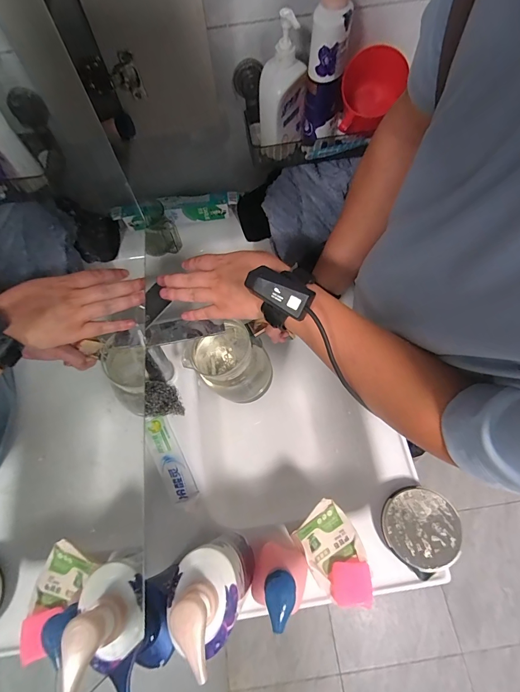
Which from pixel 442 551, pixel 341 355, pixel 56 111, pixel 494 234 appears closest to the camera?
pixel 494 234

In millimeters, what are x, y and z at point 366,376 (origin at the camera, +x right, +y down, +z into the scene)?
(107, 31, 342)

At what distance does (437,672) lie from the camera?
1.051 meters

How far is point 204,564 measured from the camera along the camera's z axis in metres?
0.335

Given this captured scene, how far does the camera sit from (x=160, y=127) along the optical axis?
0.566 m

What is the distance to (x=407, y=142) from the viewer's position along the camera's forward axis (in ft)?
1.345

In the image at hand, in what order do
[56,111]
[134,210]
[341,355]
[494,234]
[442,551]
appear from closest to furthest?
[494,234], [341,355], [442,551], [56,111], [134,210]

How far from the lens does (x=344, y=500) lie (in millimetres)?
551

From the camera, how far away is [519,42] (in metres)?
0.210

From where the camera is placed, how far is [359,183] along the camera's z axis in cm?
45.9

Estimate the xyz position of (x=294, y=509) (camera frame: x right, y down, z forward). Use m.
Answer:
(0.058, 0.271, 0.562)

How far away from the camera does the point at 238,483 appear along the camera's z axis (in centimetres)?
63.1

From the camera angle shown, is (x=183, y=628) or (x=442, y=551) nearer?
(x=183, y=628)

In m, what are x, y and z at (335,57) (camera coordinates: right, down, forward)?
(0.107, -0.413, 0.484)

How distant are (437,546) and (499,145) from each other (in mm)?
493

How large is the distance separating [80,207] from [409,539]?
2.833 ft

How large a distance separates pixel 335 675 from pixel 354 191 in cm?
140.1

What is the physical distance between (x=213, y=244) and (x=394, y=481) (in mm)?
595

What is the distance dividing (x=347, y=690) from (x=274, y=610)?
1078mm

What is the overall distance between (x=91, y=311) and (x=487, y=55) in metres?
0.459

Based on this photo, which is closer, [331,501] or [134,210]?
[331,501]

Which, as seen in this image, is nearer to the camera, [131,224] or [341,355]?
[341,355]

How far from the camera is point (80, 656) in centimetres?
26.1
